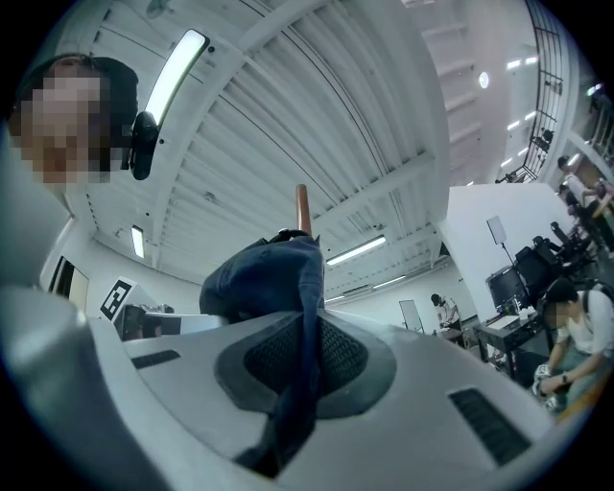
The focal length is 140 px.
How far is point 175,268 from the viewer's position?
314.9cm

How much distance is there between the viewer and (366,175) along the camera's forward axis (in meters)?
1.708

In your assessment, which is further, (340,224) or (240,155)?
(340,224)

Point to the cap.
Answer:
[269,277]

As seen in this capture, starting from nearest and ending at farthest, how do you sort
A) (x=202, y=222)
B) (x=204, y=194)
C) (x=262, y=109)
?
(x=262, y=109)
(x=204, y=194)
(x=202, y=222)

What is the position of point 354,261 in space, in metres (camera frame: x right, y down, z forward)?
(1.248, 0.528, 3.732)

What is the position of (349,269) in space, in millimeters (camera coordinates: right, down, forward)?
(1248, 845, 4159)

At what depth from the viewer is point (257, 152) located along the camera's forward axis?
53.98 inches

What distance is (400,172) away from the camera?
1.559 metres

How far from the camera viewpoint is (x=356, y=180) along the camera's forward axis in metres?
1.561

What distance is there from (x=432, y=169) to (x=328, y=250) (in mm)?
2373

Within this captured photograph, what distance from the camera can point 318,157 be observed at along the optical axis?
1.489 meters

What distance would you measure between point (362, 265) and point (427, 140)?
3383mm

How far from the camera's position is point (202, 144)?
1.171 metres

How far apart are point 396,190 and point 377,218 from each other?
521mm

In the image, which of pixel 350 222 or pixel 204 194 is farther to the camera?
pixel 350 222

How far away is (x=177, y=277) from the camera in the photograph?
333.5cm

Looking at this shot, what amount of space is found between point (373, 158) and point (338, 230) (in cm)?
135.7
